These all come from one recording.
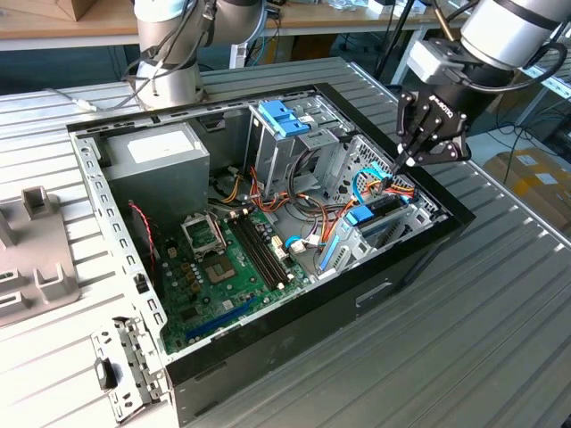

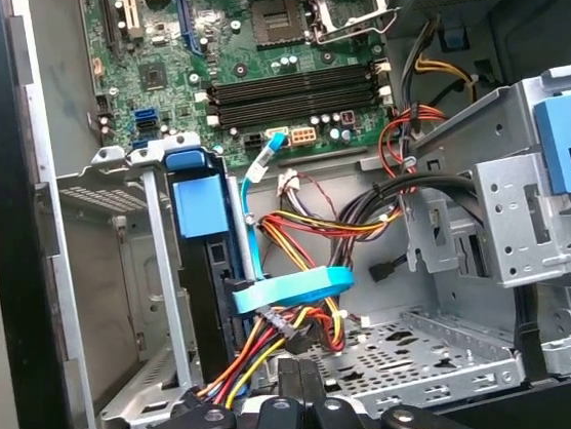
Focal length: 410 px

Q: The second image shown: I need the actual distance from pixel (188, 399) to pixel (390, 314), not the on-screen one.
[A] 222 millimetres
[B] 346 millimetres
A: A
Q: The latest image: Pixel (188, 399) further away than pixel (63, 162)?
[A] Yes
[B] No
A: B
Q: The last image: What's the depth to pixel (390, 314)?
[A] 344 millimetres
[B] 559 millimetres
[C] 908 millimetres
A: A
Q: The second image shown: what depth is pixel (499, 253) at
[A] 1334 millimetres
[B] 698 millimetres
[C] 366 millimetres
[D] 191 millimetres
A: D
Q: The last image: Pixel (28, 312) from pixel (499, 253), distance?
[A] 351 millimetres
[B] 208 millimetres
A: B
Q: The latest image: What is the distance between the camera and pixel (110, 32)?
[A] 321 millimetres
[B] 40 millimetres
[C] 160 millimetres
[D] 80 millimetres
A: A
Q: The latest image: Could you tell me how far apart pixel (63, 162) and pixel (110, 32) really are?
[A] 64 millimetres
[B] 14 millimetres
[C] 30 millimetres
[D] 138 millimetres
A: D
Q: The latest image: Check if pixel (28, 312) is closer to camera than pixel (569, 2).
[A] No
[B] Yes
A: B
